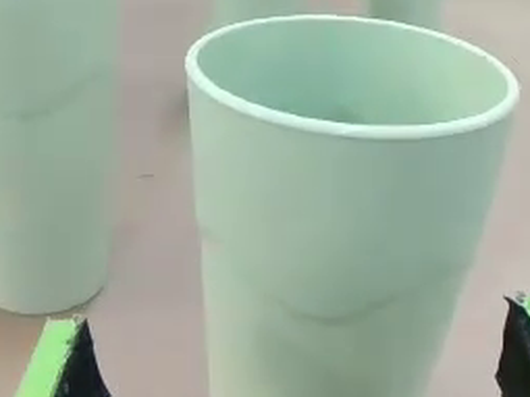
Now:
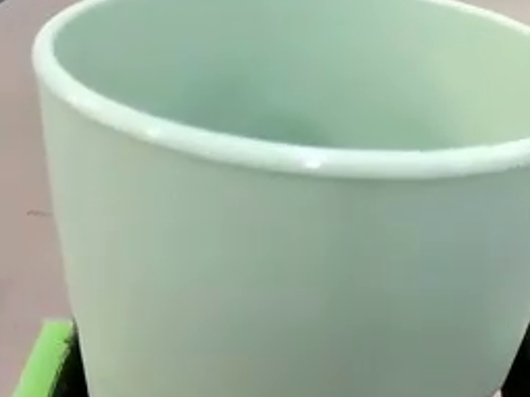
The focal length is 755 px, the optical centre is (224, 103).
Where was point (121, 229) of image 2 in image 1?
[266, 147]
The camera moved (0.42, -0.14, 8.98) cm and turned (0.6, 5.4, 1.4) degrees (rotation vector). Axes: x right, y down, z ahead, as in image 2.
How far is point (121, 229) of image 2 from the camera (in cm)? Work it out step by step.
In image 1: (266, 147)
Lens distortion: small
Corrected for the turn = (266, 147) rotated by (-0.6, -5.4, -1.4) degrees = (196, 155)
Parallax in x = 196 - 121 = 75 px
Pixels from centre = 196 - 224 = -28 px
Depth = (focal length × move right - pixels from centre × move ahead) / parallax = (755 × 0.42 - (-28) × 8.98) / 75 = (317.1 - (-251.44)) / 75 = 568.54 / 75 = 7.6 cm
